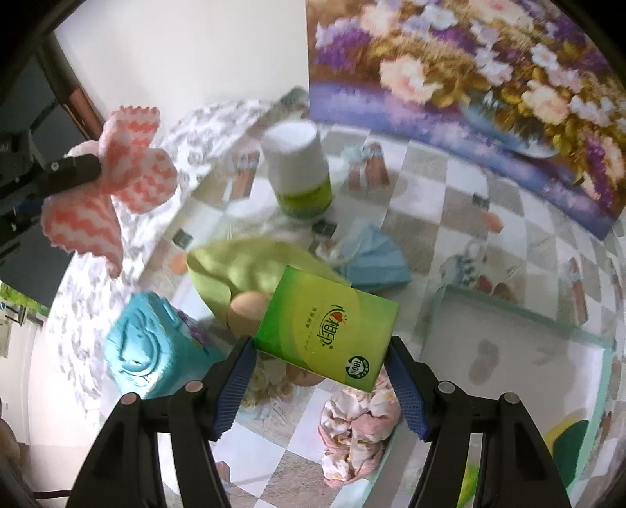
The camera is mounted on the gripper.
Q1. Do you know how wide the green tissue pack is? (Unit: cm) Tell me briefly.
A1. 5.8 cm, roughly.

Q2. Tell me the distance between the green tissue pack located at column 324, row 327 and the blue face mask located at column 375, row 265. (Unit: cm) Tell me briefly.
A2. Around 9.5 cm.

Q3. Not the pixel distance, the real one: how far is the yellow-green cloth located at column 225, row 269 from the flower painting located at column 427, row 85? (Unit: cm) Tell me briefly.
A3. Close to 33.7 cm.

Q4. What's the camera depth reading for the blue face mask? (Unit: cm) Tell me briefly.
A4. 18.5 cm.

